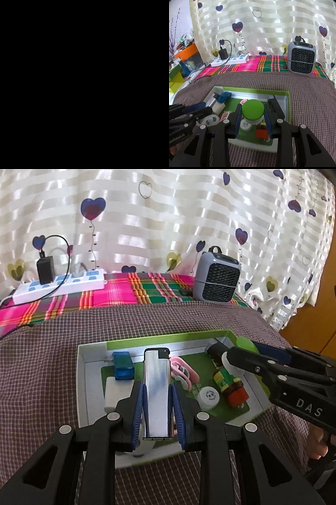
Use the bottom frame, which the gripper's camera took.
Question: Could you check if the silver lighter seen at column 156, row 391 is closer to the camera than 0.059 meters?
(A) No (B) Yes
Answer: A

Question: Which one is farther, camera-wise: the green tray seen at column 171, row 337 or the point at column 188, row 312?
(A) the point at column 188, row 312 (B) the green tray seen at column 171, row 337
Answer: A

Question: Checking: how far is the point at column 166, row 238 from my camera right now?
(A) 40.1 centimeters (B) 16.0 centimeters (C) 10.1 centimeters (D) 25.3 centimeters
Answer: A

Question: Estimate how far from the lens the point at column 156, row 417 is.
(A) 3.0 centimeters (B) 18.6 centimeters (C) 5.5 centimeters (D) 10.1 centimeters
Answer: D

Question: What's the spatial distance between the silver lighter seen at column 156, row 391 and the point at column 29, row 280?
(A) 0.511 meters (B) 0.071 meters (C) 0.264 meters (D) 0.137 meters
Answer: A

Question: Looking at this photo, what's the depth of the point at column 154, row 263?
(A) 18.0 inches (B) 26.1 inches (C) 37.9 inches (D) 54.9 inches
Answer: A

